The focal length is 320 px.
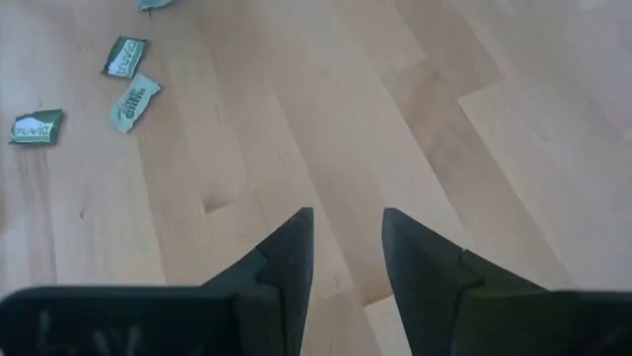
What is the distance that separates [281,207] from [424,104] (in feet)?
0.491

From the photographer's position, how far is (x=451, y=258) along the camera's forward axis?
7.0 centimetres

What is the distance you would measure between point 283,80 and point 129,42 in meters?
0.185

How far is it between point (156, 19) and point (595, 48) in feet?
1.408

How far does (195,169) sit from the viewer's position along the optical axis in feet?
0.938

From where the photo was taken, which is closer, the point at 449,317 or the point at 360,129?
the point at 449,317

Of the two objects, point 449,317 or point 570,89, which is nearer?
point 449,317

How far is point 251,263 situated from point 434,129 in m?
0.236

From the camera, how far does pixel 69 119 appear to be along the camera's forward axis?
32.5 cm

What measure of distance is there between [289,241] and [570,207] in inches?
9.65

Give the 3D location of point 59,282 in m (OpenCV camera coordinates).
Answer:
(-0.216, 0.089, 0.268)

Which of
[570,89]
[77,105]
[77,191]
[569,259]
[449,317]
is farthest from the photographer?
[77,105]

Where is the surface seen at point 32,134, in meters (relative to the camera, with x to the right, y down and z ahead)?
(-0.286, -0.042, 0.321)

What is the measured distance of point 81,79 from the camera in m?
0.340

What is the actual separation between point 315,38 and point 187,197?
19.4 cm

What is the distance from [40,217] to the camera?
0.291 metres

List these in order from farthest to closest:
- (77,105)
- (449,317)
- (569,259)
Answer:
(77,105)
(569,259)
(449,317)

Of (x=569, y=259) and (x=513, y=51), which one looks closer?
(x=569, y=259)

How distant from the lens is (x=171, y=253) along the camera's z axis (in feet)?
0.861

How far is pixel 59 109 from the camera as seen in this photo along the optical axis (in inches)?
12.96

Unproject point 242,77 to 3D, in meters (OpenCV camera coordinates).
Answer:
(-0.071, -0.097, 0.313)

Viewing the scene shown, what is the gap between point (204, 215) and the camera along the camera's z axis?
0.270 m

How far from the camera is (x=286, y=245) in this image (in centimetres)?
7.7
